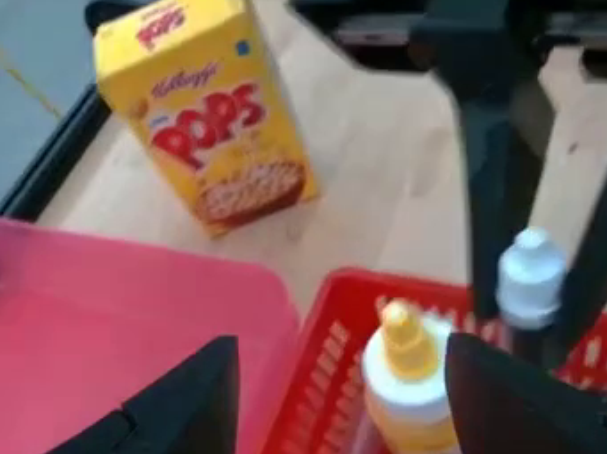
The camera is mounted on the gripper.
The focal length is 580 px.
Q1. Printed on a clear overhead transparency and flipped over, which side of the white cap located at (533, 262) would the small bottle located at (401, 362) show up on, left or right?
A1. right

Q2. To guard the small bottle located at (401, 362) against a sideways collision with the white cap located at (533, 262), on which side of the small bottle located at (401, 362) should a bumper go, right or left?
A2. right

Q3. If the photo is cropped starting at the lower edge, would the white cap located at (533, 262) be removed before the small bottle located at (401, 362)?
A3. no

